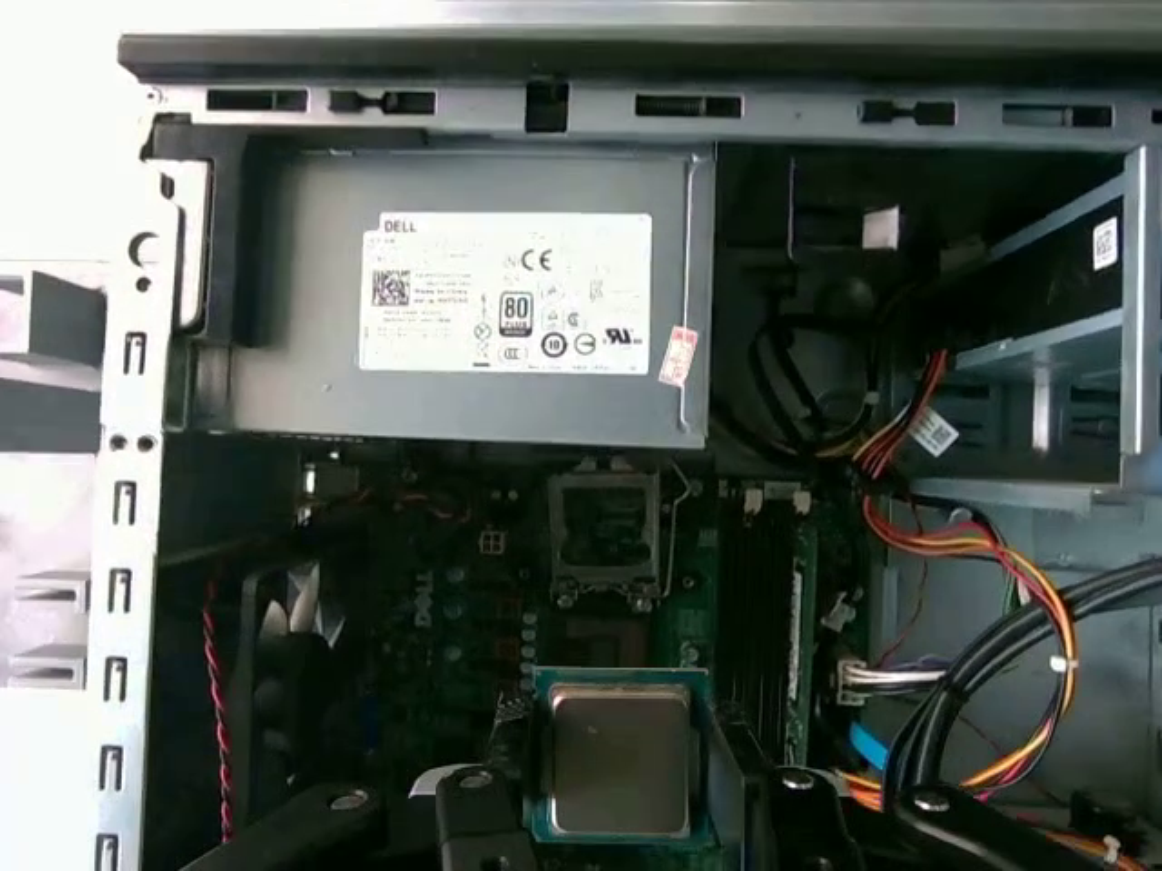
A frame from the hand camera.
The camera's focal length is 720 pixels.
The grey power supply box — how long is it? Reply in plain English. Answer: About 12.2 centimeters, I think.
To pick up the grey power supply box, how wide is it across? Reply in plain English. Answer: The grey power supply box: about 7.8 centimeters.
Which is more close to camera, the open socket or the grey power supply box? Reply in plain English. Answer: It looks like the grey power supply box is nearer.
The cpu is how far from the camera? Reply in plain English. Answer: About 15.1 centimeters from the camera.
